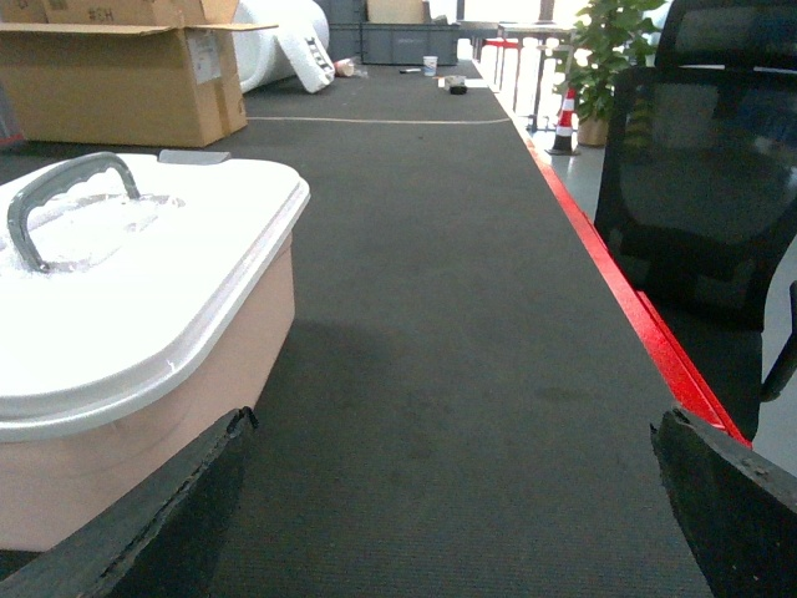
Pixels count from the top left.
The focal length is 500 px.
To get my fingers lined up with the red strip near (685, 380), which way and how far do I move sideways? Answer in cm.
24.0 cm right, more or less.
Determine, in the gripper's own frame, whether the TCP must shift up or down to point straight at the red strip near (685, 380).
Move the gripper down.
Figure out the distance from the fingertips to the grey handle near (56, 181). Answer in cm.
Estimated at 34.3 cm.
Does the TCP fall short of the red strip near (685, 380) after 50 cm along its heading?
no
